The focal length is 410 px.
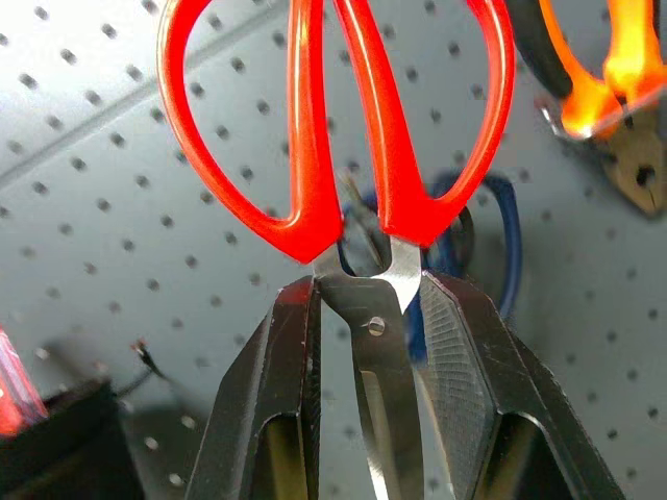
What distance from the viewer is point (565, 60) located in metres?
0.170

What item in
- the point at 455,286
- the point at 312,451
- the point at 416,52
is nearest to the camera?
the point at 312,451

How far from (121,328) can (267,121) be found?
0.471 ft

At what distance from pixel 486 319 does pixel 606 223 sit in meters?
0.182

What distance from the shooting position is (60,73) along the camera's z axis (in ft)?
0.723

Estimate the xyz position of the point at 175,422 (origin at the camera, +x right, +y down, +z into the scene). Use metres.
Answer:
(-0.091, 0.100, 0.237)

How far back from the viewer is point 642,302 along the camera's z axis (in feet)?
0.723

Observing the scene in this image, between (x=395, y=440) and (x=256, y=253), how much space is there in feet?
0.470

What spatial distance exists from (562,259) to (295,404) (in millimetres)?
202

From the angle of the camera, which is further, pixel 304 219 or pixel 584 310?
pixel 584 310

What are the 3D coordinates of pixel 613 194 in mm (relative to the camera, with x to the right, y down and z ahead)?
(146, -29, 212)

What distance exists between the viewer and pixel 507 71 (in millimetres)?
100

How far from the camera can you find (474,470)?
2.60 inches

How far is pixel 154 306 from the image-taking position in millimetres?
233

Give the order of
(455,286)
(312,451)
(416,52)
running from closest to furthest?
1. (312,451)
2. (455,286)
3. (416,52)

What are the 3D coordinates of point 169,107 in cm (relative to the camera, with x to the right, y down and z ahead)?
(-3.6, -3.2, 9.1)

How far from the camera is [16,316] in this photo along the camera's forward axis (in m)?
0.235

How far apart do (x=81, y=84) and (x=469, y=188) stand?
221 mm

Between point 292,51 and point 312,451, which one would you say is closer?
point 312,451

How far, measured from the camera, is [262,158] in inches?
8.70

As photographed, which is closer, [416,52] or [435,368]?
[435,368]

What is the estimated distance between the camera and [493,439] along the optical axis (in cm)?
6.2

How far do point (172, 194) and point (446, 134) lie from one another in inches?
5.94
